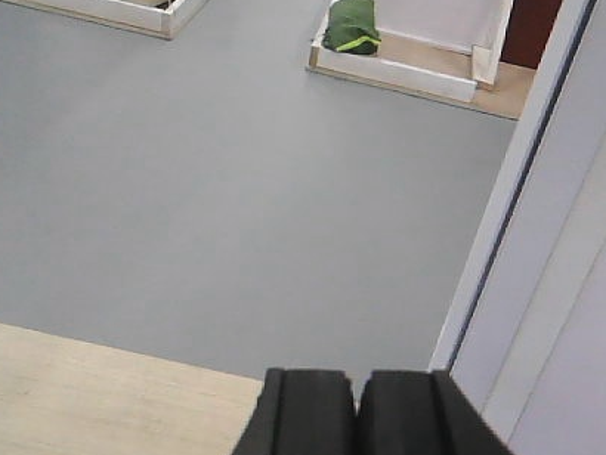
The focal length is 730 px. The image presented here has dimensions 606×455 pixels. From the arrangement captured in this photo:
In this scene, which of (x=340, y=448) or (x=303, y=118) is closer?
(x=340, y=448)

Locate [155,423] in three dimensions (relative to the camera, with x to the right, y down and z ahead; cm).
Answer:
(-25.2, 33.8, 127.9)

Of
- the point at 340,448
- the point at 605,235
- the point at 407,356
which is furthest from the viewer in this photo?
the point at 407,356

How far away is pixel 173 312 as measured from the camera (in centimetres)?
152.2

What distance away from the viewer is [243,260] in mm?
1694

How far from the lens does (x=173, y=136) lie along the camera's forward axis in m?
2.094

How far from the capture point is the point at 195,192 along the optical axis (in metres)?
1.885

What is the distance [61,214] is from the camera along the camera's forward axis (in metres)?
1.723

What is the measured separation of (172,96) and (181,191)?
1.704 ft

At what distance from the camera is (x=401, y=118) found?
2.447 m

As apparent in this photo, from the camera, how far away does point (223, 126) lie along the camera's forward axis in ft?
7.187

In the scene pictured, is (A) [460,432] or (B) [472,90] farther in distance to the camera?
(B) [472,90]

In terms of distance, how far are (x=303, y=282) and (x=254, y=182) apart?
418 mm

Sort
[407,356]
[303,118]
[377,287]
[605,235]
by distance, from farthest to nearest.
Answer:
[303,118] > [377,287] > [407,356] > [605,235]

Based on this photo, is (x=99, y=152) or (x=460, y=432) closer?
(x=460, y=432)

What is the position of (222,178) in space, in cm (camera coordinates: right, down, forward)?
(-21.4, -13.1, 196.4)

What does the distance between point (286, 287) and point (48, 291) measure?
489 mm

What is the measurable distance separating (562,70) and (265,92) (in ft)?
6.824

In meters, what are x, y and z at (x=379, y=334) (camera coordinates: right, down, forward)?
(0.164, 0.234, 1.572)

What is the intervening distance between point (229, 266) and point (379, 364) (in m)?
0.406

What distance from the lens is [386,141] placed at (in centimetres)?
229.8

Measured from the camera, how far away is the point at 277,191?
6.421 feet

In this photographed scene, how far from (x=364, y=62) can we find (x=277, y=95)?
392 mm
